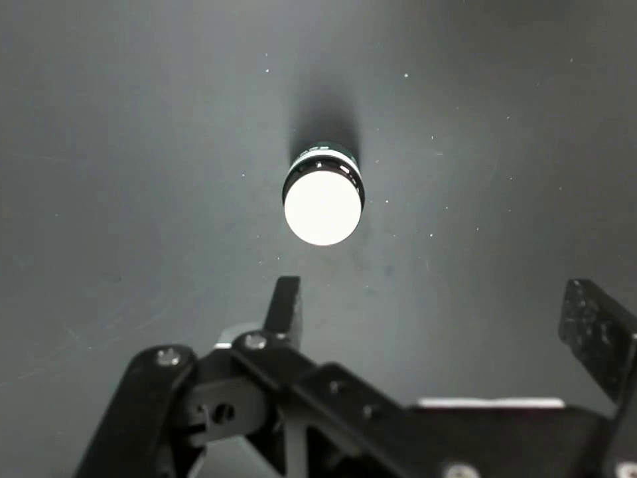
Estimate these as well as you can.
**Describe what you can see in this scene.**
A single small container with a round white top stands on a plain grey surface scattered with tiny pale specks. A robot gripper with two open fingers reaches in from the bottom of the view. The container casts a soft shadow behind it.

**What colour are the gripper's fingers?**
Black.

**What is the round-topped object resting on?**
It is standing on a flat, dark grey surface.

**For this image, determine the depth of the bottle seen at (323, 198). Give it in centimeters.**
34.3 cm

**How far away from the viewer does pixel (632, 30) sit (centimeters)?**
40.5 cm

